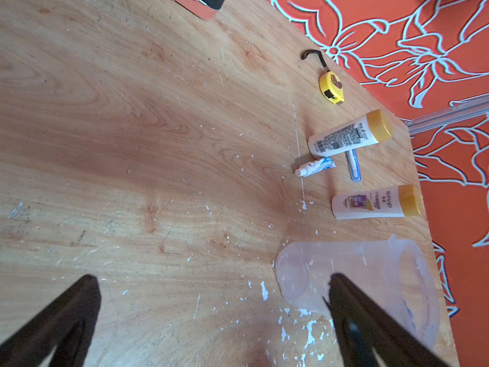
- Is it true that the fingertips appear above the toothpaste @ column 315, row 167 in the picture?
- no
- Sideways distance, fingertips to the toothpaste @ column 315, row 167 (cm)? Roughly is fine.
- 17 centimeters to the right
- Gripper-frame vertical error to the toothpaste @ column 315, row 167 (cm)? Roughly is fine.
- 10 centimeters down
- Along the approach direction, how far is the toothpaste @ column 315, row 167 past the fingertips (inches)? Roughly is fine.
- 10 inches
